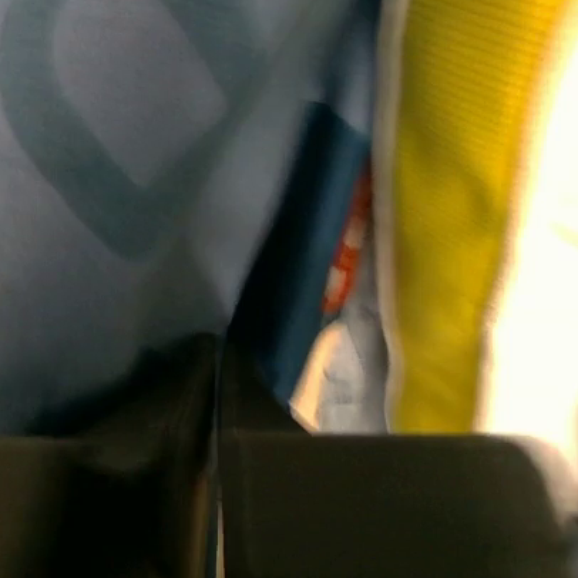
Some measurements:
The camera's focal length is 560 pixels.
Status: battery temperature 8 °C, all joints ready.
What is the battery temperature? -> The battery temperature is 8 °C.
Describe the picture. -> A blurry close-up from a gripper camera shows its dark jaws in front of patterned greyish material on the left and brightly lit, colourful items on the right.
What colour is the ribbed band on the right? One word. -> Yellow
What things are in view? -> There is bluish-grey material with a darker pattern, a dark blue strip, a small red patch with pale marks, a ribbed band with pale edges, and dark gripper fingers.
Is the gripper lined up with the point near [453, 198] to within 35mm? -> nope
